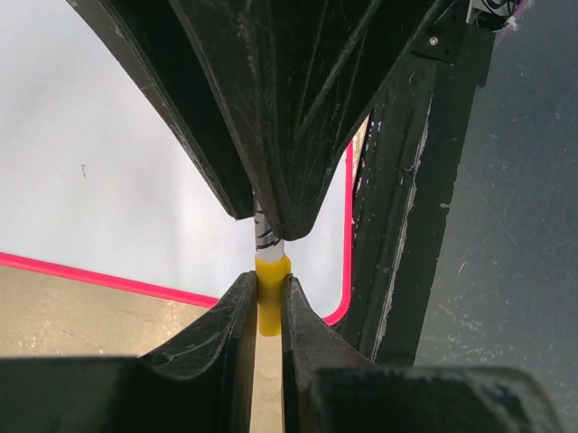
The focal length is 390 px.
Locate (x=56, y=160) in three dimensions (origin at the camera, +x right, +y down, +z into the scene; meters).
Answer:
(-0.145, -0.035, 0.241)

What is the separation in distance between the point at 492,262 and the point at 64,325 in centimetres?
47.0

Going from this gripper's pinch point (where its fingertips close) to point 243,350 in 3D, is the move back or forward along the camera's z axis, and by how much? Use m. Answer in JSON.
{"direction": "back", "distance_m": 0.069}

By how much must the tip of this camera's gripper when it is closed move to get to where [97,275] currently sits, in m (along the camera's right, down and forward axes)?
(-0.098, 0.007, 0.065)

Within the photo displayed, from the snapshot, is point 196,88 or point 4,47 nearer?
point 196,88

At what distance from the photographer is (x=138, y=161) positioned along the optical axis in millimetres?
257

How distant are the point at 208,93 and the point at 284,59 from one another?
2.7 centimetres

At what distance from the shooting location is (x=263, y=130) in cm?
7.9

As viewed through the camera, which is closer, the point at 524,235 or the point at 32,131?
the point at 32,131

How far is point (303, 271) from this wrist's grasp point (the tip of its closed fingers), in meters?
0.104

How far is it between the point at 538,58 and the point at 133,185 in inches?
19.02

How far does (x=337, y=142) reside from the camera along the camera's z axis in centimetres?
10.5

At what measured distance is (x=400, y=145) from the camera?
1.428ft

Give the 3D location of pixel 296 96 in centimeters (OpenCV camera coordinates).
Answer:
(0.2, -2.6, 8.3)

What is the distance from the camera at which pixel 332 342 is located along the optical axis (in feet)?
0.275

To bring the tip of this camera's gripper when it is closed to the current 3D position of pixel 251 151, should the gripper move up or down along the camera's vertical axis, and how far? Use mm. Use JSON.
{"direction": "up", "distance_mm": 40}

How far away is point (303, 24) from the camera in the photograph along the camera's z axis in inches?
2.96

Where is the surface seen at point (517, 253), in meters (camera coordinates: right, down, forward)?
(0.271, 0.044, 0.456)

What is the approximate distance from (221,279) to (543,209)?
41.8 cm

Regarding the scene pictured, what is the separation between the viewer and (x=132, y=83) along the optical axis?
0.933ft

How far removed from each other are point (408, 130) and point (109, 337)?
0.388 m

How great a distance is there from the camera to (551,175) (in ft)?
1.523

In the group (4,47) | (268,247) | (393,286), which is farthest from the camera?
(393,286)

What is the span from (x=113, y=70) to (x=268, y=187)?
0.817 feet

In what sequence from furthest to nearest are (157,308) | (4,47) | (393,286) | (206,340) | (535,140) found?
(535,140), (393,286), (157,308), (4,47), (206,340)

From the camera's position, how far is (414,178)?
435 mm

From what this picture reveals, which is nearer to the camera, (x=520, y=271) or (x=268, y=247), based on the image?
(x=268, y=247)
